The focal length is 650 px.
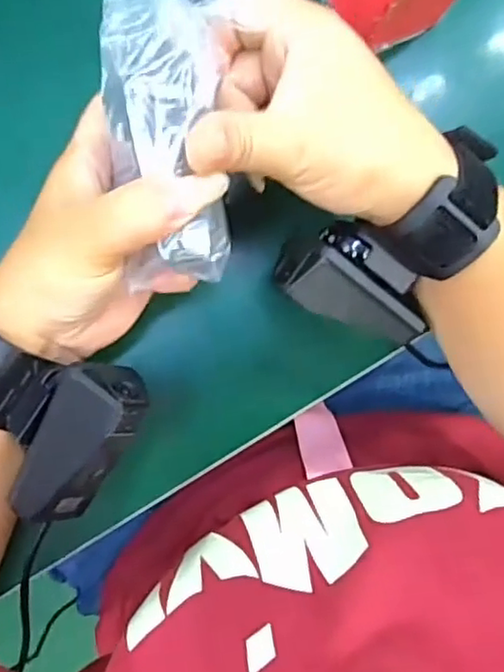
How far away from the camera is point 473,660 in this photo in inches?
8.63

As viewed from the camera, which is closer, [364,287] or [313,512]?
[364,287]

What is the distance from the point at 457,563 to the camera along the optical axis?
25.5 cm

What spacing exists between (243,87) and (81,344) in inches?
4.80

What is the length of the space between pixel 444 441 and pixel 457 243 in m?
0.242

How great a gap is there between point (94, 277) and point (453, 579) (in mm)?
173

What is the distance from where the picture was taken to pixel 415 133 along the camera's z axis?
0.809 feet

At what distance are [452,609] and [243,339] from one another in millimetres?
159

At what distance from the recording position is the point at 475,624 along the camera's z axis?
231 mm

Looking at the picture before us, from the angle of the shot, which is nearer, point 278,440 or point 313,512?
point 313,512

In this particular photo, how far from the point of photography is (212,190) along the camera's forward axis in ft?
0.701

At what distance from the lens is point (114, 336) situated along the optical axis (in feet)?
0.902

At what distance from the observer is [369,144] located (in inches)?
9.17

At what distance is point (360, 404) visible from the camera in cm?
53.8

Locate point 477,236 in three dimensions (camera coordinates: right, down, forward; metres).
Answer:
(0.086, -0.039, 0.253)

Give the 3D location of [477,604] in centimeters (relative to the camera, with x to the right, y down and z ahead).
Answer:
(7.8, 9.3, 23.7)

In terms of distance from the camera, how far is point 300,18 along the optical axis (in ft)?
0.751

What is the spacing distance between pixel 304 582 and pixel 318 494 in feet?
0.185

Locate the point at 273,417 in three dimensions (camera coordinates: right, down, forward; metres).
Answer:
(0.010, 0.041, 0.339)

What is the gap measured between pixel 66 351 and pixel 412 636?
16.7cm

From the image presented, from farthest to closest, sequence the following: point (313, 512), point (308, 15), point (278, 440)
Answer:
1. point (278, 440)
2. point (313, 512)
3. point (308, 15)

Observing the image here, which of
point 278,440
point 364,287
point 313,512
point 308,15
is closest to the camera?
point 308,15

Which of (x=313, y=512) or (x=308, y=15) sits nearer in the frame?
(x=308, y=15)
